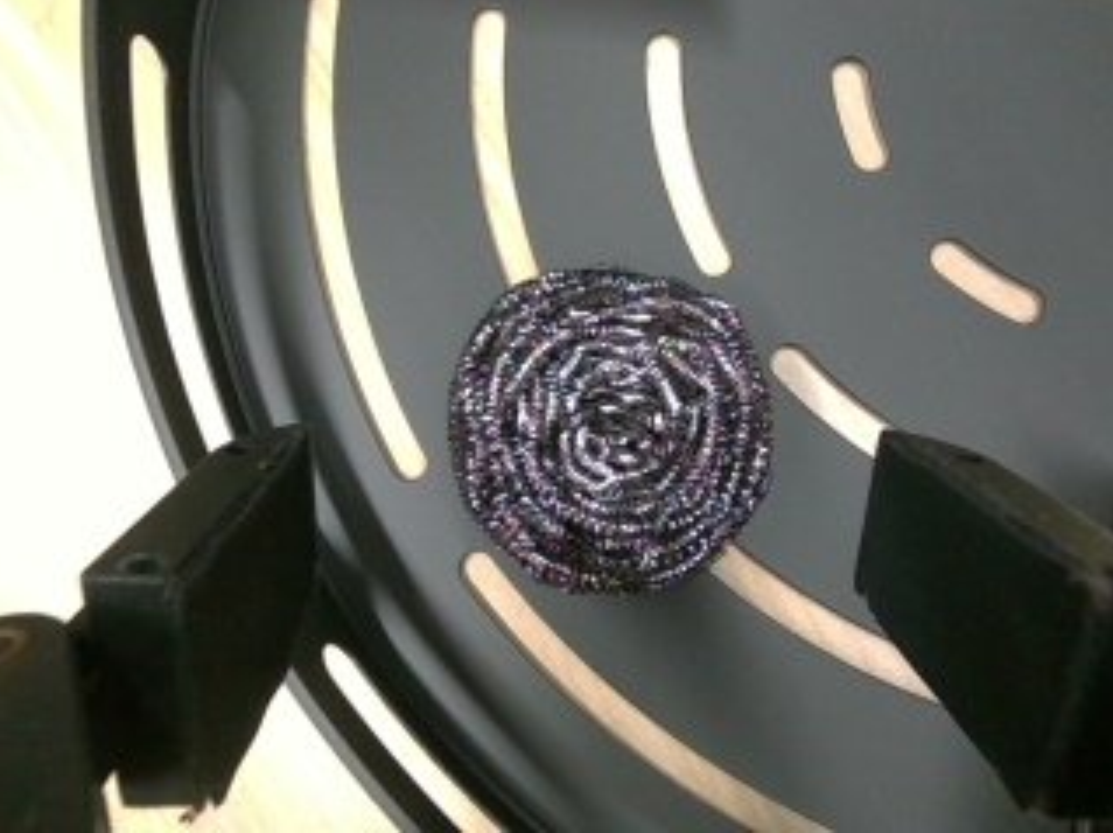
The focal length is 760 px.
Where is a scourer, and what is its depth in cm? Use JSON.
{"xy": [607, 428], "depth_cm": 12.9}
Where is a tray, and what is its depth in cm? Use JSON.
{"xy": [1002, 152], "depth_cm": 16.0}
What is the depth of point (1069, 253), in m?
0.157
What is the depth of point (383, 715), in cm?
16.8
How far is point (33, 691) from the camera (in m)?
0.057
